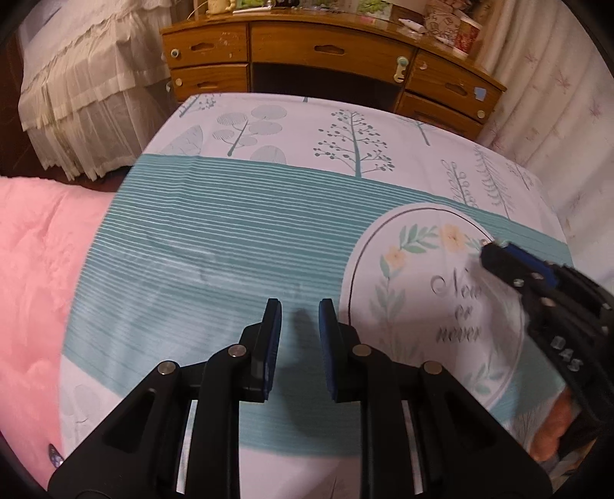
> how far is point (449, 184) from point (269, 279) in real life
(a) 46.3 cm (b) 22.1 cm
(b)
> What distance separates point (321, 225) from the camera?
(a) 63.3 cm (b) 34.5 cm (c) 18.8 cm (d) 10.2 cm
(c)
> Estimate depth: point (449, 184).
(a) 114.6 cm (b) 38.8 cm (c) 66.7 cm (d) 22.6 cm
(d)
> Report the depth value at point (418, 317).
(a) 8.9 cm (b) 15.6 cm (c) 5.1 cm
(b)
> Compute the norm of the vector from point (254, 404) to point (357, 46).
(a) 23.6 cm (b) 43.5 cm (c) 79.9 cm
(c)
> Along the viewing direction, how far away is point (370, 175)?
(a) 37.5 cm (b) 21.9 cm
(b)
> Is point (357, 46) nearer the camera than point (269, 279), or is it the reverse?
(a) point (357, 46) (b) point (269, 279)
(b)
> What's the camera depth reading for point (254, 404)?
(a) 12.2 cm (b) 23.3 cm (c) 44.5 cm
(a)
